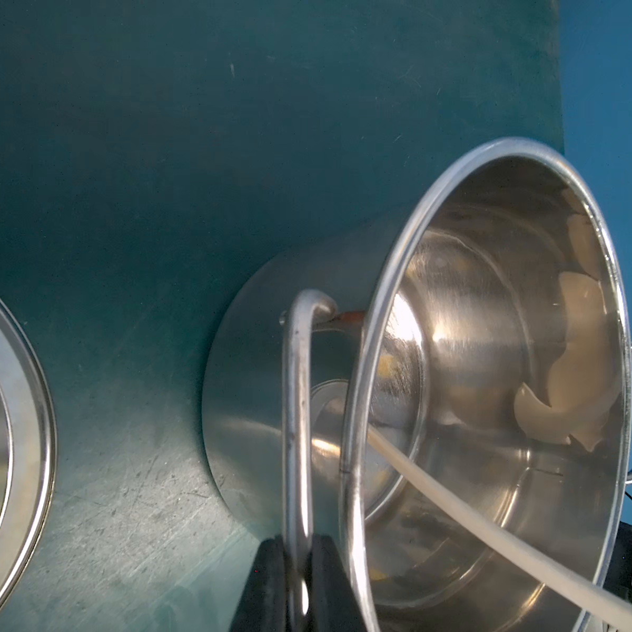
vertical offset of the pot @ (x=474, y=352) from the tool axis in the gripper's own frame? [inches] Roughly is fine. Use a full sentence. The TCP, moving up or down in the gripper's own frame to center on the pot @ (x=474, y=352), needs to go 3 inches down.
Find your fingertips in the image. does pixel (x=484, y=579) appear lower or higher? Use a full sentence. In the image, pixel (x=484, y=579) appears lower than the fingertips.
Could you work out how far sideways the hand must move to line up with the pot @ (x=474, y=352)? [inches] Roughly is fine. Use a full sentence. The side-to-side move that centers the gripper on the pot @ (x=474, y=352) is 6 inches to the right.
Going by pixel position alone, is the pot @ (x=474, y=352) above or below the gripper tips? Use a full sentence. The pot @ (x=474, y=352) appears above the gripper tips in the camera image.
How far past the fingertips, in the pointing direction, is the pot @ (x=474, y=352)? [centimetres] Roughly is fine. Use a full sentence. The forward distance from the fingertips along the gripper's axis to the pot @ (x=474, y=352) is 21 centimetres.
